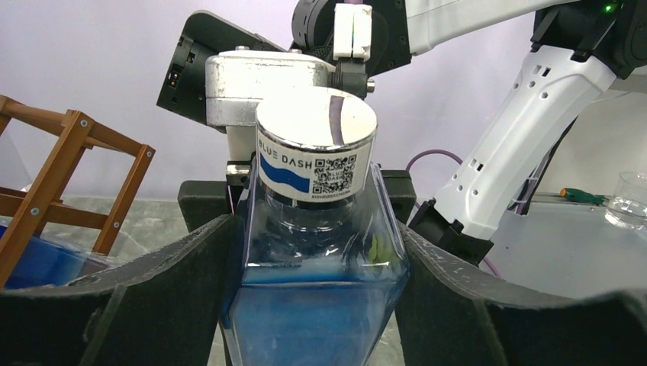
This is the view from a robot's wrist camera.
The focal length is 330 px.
If the image is revealed gradually from the bottom up, which of the cap at pixel (315, 121) or the bottle at pixel (320, 272) appears last?

the cap

Sweeping upward from the bottom border of the picture, would the cap at pixel (315, 121) be reached after the bottle at pixel (320, 272)?

yes

